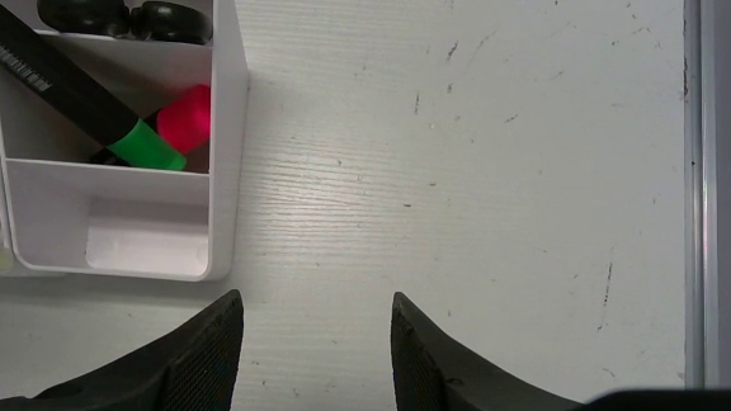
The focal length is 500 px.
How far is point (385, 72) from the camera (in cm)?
32.9
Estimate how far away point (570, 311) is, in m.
0.323
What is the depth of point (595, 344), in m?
0.323
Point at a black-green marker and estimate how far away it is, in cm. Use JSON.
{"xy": [15, 47], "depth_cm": 19.5}
